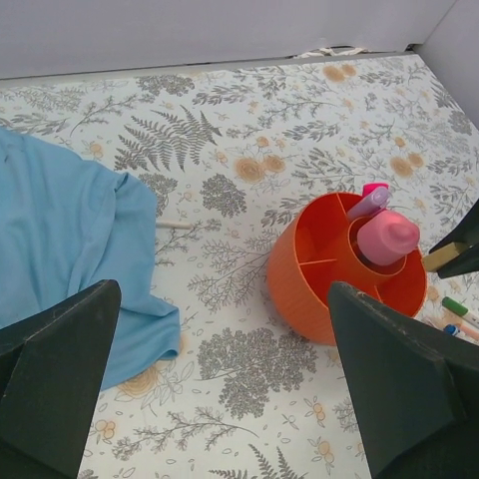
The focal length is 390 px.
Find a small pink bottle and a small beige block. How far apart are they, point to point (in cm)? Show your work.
Small pink bottle: pixel (386, 237), depth ≈ 32.4 cm
Small beige block: pixel (442, 256), depth ≈ 31.9 cm
Gap in the image plane ≈ 4.7 cm
Depth gap = 32.4 - 31.9 = 0.5 cm
Distance = sqrt(gap in the image plane^2 + depth gap^2) = sqrt(4.7^2 + 0.5^2) = 4.7 cm
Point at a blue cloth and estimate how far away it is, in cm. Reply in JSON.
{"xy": [15, 230], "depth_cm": 36.1}
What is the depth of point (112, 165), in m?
0.458
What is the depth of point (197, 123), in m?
0.526
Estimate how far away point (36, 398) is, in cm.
8.6
